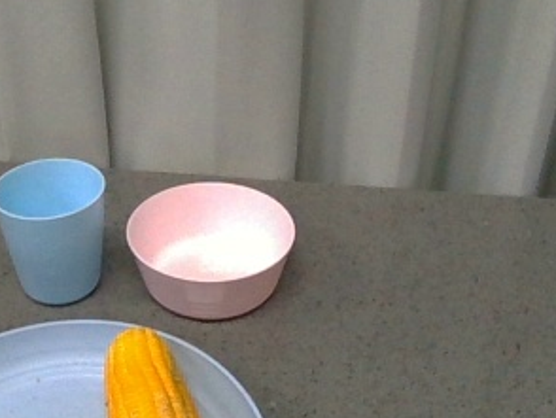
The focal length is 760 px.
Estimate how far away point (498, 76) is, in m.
0.638
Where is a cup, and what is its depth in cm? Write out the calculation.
Pixel: (48, 201)
Edges: (48, 159), (48, 303)
Size in pixels = 303 - 159 = 144 px
Real size ≈ 10.3 cm
Distance from the camera = focal length × real size / size in pixels = 760 × 10.3 / 144 = 54.4 cm
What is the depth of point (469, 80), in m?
0.662
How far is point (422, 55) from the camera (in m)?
0.620
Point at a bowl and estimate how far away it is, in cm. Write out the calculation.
Pixel: (208, 241)
Edges: (131, 250), (288, 250)
Size in pixels = 288 - 131 = 157 px
Real size ≈ 11.3 cm
Distance from the camera = focal length × real size / size in pixels = 760 × 11.3 / 157 = 54.7 cm
